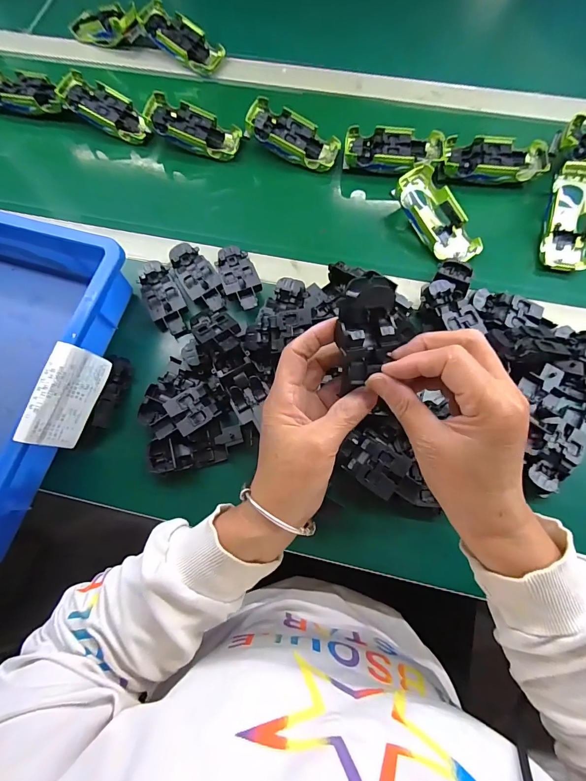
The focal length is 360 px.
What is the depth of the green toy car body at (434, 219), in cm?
45.9
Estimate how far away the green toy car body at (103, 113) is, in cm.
52.9
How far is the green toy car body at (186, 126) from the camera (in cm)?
51.5
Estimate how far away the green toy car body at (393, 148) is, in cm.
49.5
